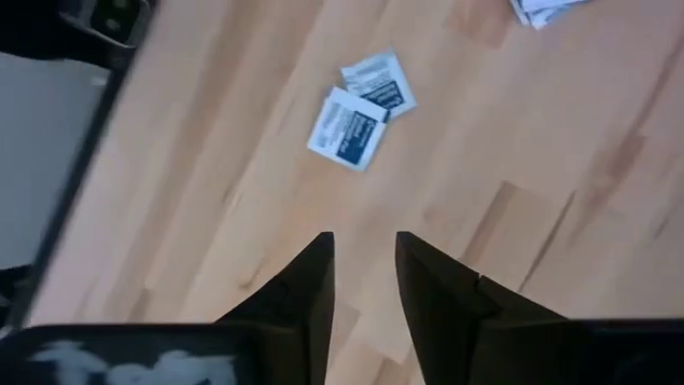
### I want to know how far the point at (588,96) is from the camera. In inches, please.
9.1 in

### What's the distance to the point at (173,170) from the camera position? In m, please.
0.298 m

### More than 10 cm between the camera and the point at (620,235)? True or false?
true

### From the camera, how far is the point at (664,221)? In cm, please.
22.3 cm

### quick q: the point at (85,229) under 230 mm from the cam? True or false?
false

